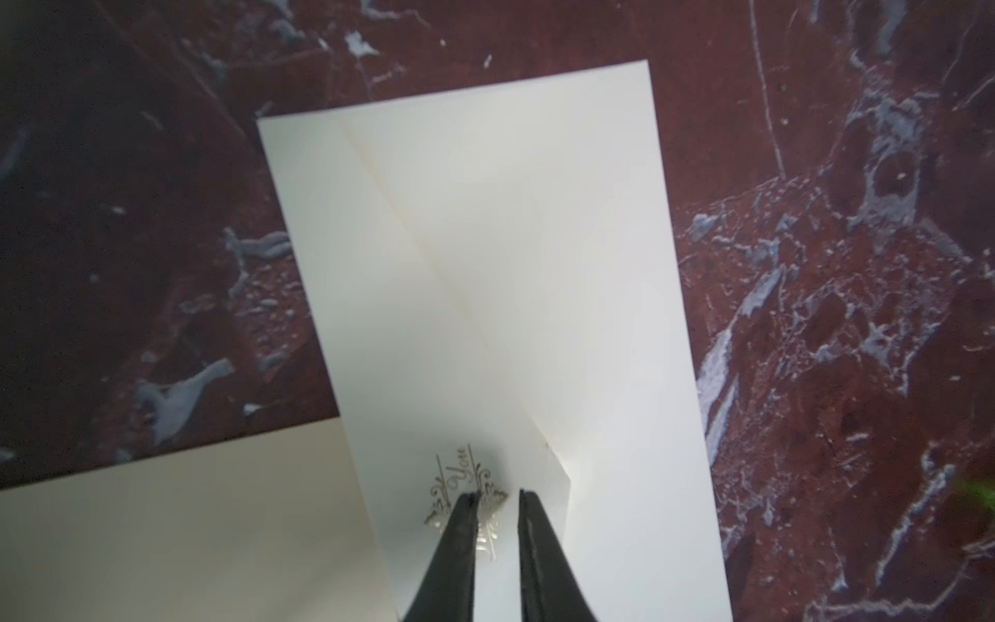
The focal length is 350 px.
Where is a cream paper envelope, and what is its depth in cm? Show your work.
Pixel: (474, 208)
Endpoints: (336, 394), (687, 340)
Apparent span = √((687 - 336)² + (394 - 340)²) = 355 px
Real span ≈ 11.2 cm
Depth = focal length × real span / apparent span = 350 × 11.2 / 355 = 11.0 cm
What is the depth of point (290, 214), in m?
0.093
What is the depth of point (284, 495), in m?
0.098
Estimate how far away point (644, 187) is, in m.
0.110
